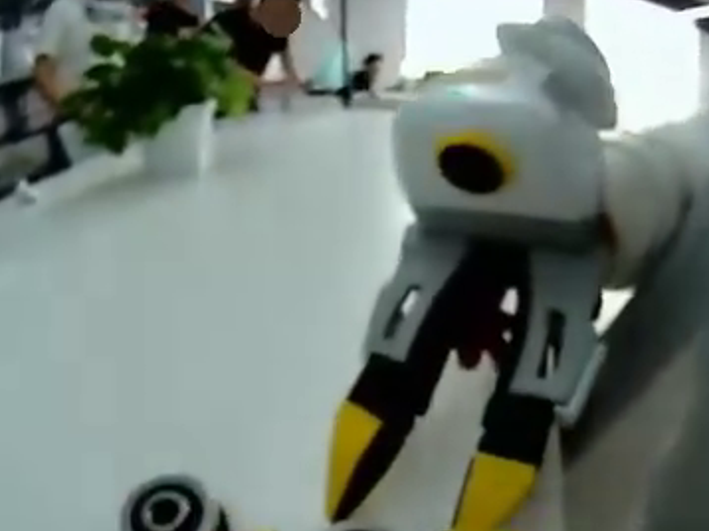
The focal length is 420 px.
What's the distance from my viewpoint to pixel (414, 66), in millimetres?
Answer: 4609 mm.
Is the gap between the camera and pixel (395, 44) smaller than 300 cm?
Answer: No.
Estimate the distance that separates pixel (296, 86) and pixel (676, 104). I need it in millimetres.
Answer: 4418 mm.
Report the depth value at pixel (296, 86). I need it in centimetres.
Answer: 207.5 cm.
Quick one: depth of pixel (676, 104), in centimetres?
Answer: 358.6 cm.
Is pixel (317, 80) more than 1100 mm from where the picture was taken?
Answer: Yes.
